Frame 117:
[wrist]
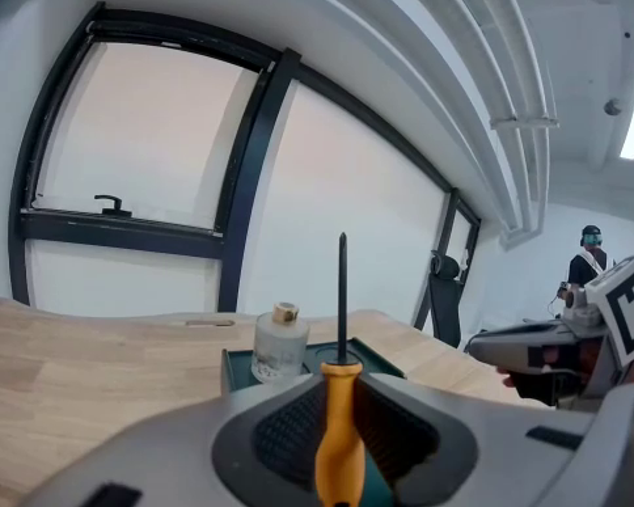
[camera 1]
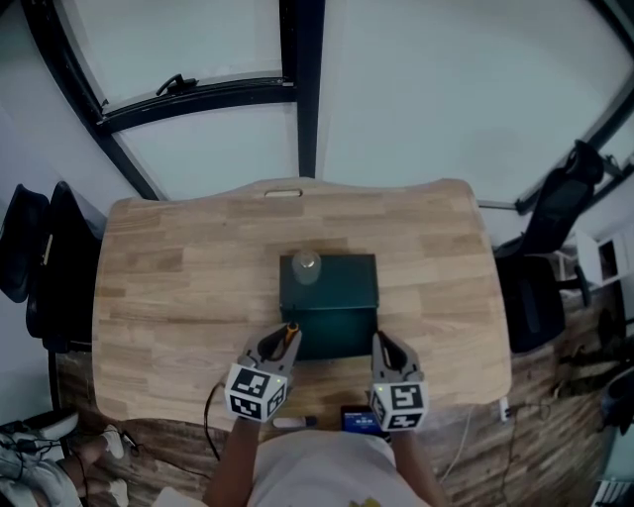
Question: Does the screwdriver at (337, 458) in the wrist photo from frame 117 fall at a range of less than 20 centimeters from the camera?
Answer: Yes.

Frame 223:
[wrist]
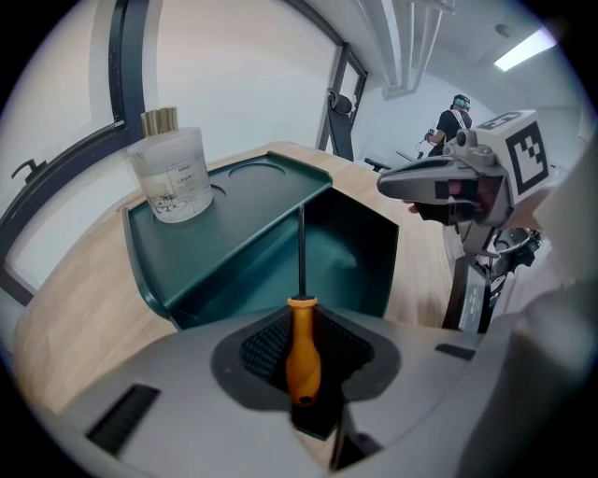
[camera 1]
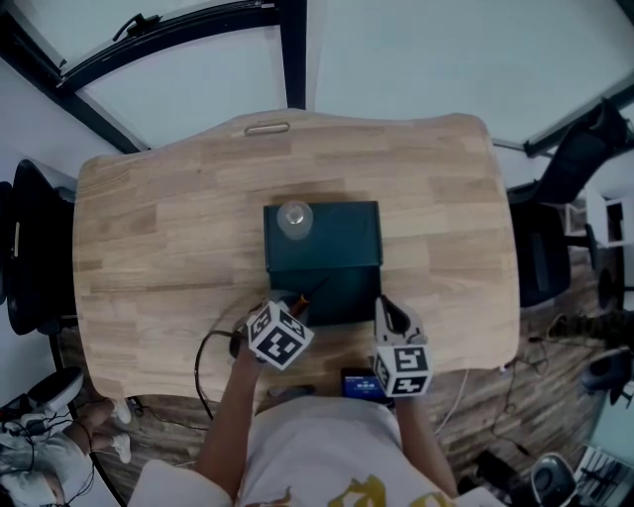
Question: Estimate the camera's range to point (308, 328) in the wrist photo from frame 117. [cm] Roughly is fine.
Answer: About 23 centimeters.

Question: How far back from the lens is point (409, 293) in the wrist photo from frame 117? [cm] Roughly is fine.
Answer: About 153 centimeters.

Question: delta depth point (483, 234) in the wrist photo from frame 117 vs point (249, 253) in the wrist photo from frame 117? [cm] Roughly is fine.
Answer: About 111 centimeters.

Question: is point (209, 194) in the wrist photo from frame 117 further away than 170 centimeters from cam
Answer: No.

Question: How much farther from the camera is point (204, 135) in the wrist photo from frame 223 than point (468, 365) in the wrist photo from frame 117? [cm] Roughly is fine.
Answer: 12 centimeters.

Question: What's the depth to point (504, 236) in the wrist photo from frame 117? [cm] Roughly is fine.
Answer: About 199 centimeters.

